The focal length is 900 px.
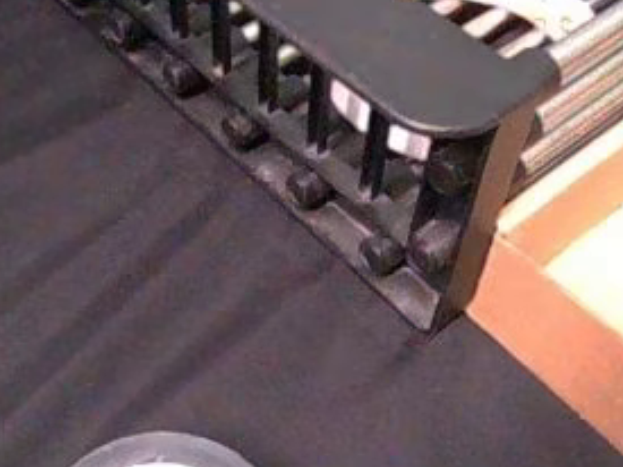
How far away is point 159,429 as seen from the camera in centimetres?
23.1

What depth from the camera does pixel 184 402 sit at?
23.6cm

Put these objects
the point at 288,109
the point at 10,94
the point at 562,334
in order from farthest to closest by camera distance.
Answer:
1. the point at 10,94
2. the point at 288,109
3. the point at 562,334

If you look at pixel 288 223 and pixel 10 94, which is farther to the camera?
pixel 10 94

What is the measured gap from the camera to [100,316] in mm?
253

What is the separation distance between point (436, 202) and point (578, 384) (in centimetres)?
6.0

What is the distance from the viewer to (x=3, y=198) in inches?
11.01

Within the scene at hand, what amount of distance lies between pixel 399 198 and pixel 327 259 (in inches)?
1.10

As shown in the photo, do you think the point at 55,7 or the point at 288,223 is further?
the point at 55,7

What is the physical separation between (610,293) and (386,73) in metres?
0.113

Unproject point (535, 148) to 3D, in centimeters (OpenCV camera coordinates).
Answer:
(5.7, -2.1, 23.5)

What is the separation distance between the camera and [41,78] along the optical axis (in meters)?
0.316

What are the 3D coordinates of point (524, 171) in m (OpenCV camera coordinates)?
(0.053, -0.015, 0.231)

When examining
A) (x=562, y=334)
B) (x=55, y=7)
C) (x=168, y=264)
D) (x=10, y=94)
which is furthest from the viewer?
(x=55, y=7)

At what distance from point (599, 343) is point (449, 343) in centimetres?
4.5

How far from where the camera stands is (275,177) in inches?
11.13

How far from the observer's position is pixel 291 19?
0.201 meters

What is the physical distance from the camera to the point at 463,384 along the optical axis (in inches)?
9.57

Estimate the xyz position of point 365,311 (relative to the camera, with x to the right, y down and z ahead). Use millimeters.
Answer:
(15, 23, 257)

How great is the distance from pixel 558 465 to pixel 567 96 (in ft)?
0.305

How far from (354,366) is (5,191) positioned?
0.126 metres

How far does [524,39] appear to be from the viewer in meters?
0.320
